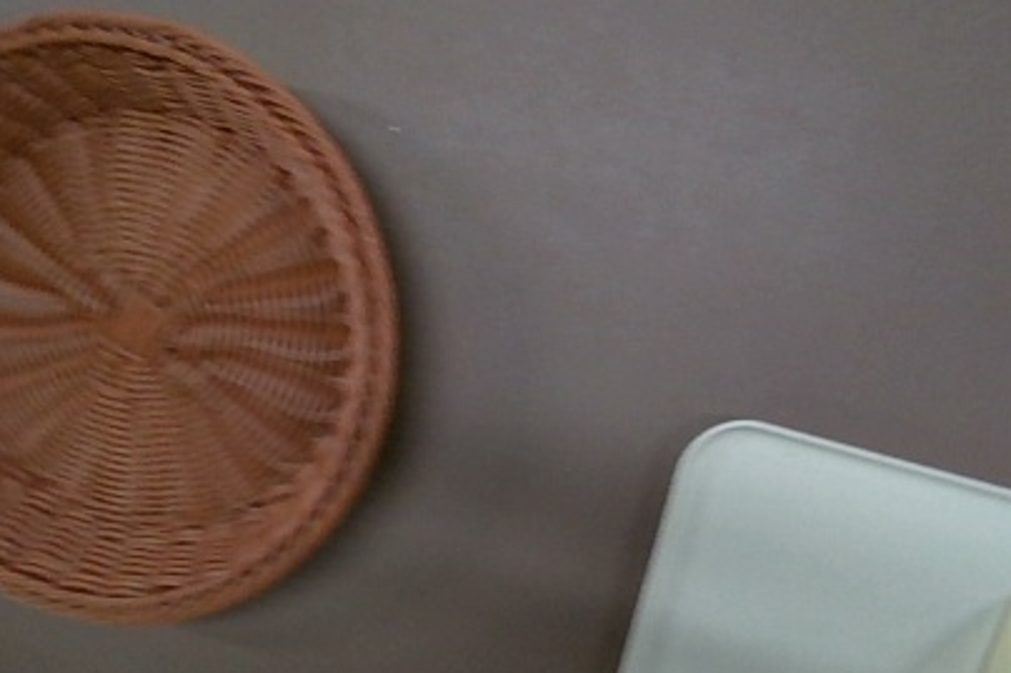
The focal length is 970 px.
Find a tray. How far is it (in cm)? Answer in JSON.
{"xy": [827, 581], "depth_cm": 49.9}
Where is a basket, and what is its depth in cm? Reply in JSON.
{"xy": [111, 293], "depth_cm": 50.0}
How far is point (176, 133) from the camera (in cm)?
48.6
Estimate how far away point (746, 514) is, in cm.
49.8
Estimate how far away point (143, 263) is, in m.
0.495
